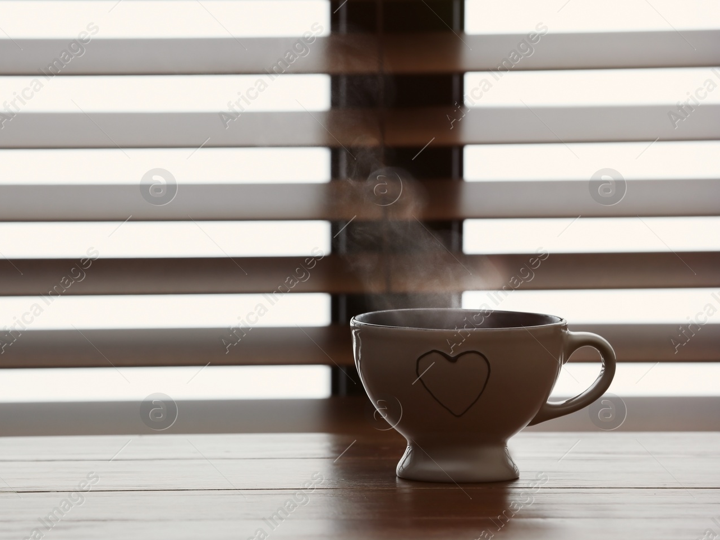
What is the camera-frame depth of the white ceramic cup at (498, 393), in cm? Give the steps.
Edges: (355, 364), (615, 364)
Physical span parallel to the image plane ≈ 14.2 cm
Apparent span = 615 - 355 = 260 px
Focal length ≈ 2430 px
Depth = focal length * physical span / apparent span = 2430 * 14.2 / 260 = 132.7 cm
